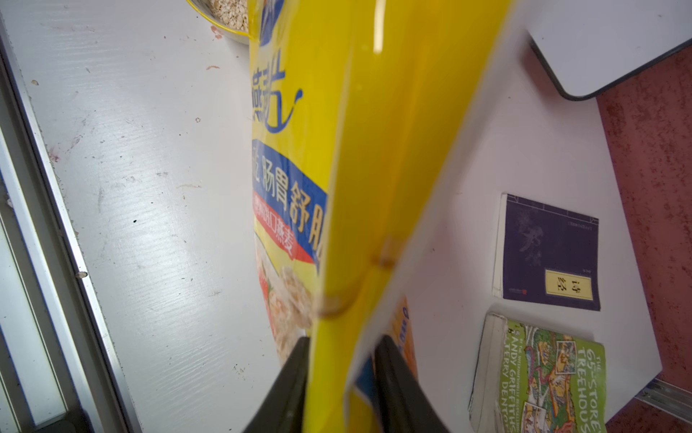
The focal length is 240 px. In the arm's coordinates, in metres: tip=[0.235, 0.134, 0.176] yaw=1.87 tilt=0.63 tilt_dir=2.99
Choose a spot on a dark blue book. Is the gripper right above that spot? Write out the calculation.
Dark blue book: at (546, 253)
Going straight down, the gripper lands at: (343, 350)
Error right in the image ≈ 0.347 m
Error up in the image ≈ 0.023 m
Image right, in the arm's axes = (cos(yaw), sin(yaw)) = (cos(1.87), sin(1.87)) = (-0.295, 0.956)
Image up, in the arm's axes = (-sin(yaw), cos(yaw)) = (-0.956, -0.295)
Move = error right × image right + error up × image up = 0.347 × (-0.295, 0.956) + 0.023 × (-0.956, -0.295) = (-0.124, 0.325) m
New position = tip + move = (0.235, 0.134) + (-0.124, 0.325) = (0.111, 0.459) m
Length of the move = √((-0.124)² + 0.325²) = 0.348 m
Lined up (within 0.02 m)? 0.348 ≥ 0.02, so no
